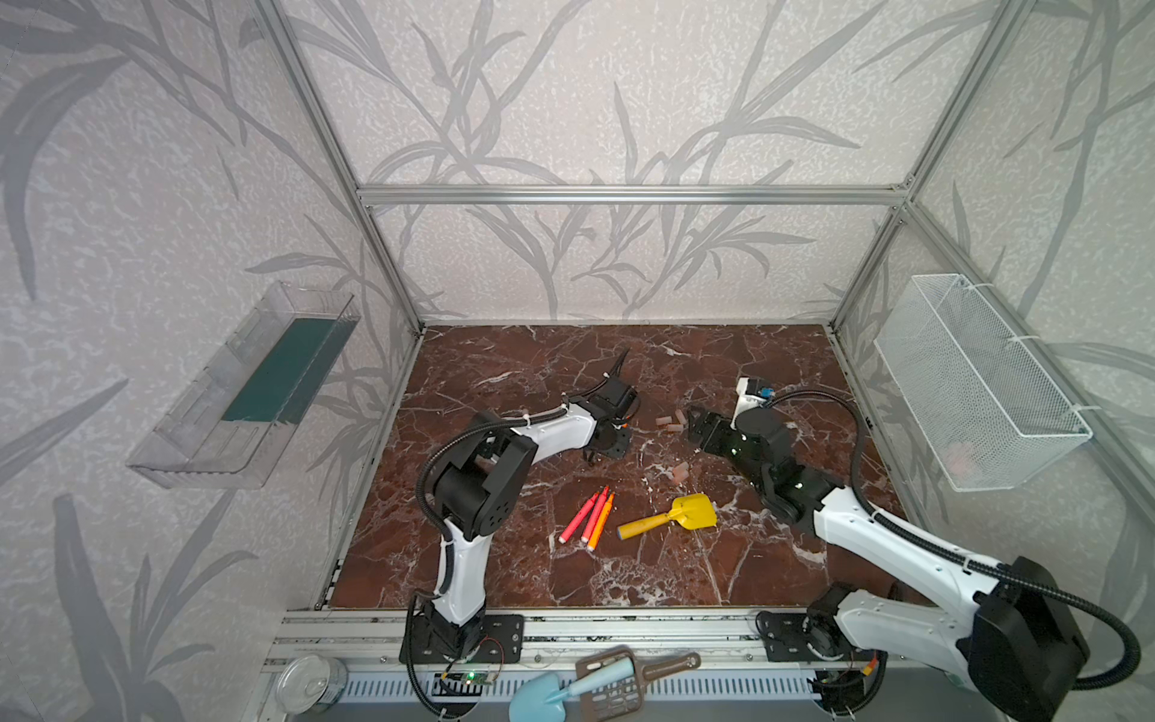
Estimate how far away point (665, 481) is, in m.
0.942
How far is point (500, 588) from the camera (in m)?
0.810
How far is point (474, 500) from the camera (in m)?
0.519
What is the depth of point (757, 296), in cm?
122.6
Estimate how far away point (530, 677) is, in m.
0.722
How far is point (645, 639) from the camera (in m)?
0.767
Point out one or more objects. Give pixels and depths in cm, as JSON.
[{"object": "yellow toy shovel", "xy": [694, 511], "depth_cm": 89.8}, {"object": "brown toy rake sieve", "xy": [591, 662], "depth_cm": 72.9}]
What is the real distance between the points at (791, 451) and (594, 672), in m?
0.472
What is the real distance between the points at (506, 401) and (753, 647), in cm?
70.8
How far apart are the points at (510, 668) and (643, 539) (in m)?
0.311
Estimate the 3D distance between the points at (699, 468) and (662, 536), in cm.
17.2
